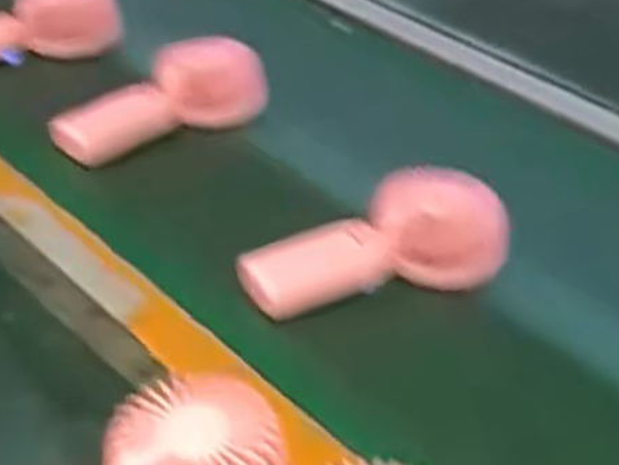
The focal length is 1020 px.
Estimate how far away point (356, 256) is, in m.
0.655
